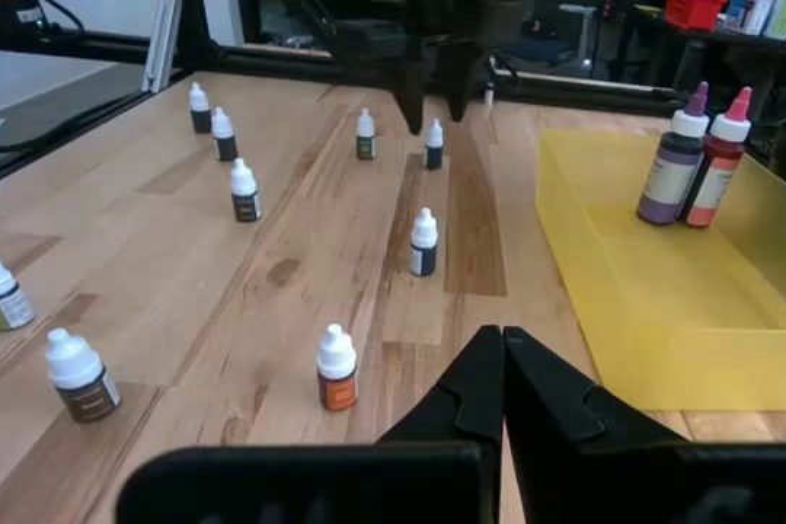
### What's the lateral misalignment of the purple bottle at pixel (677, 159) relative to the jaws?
182 mm to the right

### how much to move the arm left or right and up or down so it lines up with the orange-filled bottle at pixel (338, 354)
65 mm to the left, then 64 mm down

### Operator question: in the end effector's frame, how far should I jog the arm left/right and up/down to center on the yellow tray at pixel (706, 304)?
175 mm to the right, then 92 mm down

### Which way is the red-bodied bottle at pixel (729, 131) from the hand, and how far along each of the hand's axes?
220 mm to the right, then 22 mm up, then 306 mm forward

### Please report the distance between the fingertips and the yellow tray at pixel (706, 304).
291 mm

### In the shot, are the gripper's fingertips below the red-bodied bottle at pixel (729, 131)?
yes

